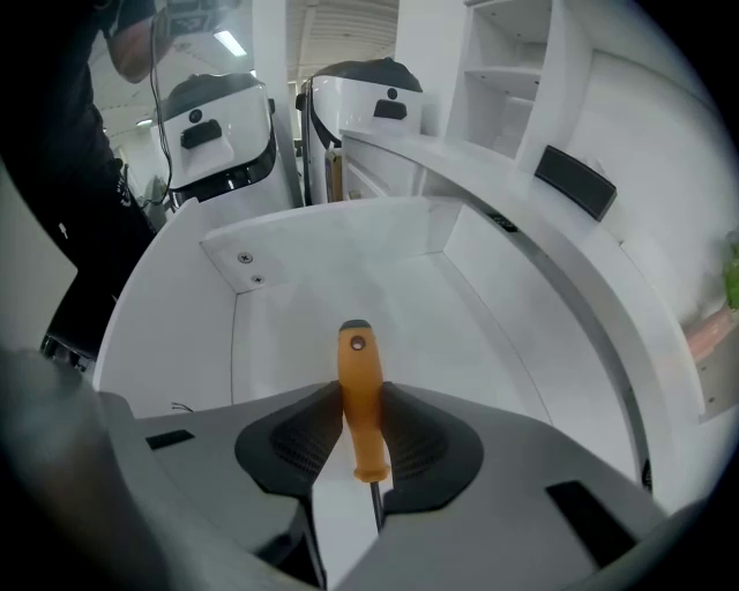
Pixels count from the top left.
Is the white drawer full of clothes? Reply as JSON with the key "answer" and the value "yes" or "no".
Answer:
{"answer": "no"}
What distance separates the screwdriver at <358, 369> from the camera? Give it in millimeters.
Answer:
~103 mm
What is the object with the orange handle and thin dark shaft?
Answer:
A screwdriver
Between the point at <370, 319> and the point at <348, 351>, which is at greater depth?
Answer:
The point at <370, 319>
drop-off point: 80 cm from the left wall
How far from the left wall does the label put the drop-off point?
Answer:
The label puts the drop-off point 80 cm from the left wall.
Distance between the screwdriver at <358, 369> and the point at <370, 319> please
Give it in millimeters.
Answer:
~73 mm
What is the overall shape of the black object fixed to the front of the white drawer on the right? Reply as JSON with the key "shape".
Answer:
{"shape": "rectangular"}
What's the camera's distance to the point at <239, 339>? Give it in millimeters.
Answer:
~152 mm
